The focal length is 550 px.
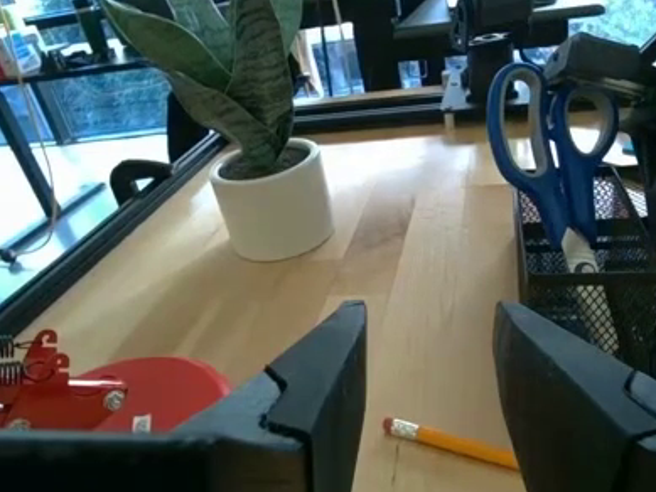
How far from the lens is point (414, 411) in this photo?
29.6cm

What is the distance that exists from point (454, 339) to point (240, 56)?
0.235 metres

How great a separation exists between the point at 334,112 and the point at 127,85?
293.7cm

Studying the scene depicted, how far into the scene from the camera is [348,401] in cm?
8.1

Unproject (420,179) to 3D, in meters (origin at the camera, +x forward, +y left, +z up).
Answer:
(0.557, -0.097, 0.069)

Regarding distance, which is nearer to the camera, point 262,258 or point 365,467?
point 365,467

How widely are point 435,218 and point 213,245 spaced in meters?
0.205

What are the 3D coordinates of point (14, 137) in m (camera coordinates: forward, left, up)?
(2.546, 1.383, 0.485)

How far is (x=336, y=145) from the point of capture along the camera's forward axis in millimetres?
690

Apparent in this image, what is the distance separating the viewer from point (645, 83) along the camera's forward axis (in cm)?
25.9

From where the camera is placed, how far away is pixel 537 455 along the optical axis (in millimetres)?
82

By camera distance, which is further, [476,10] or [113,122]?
[113,122]

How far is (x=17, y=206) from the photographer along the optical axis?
10.236ft

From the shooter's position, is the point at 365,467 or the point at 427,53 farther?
the point at 427,53

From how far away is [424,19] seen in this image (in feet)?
3.161

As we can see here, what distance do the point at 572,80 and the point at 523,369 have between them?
22.8cm

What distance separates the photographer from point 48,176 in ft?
9.820
